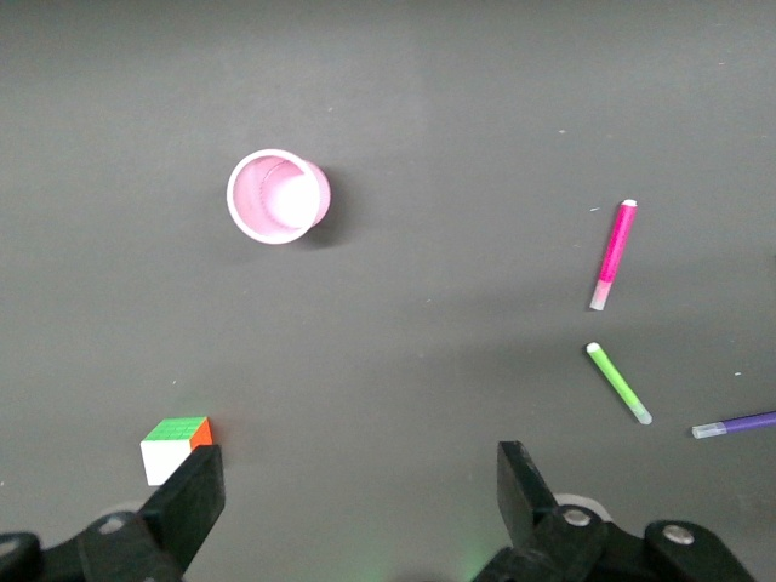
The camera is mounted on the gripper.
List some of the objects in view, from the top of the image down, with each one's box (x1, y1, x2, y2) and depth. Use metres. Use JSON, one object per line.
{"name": "pink cup", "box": [227, 149, 330, 244], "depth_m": 0.547}
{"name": "pink marker", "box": [589, 199, 638, 310], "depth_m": 0.546}
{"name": "green marker", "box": [587, 342, 652, 424], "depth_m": 0.576}
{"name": "purple marker", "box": [692, 411, 776, 439], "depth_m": 0.596}
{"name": "rubik's cube", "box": [141, 417, 213, 486], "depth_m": 0.565}

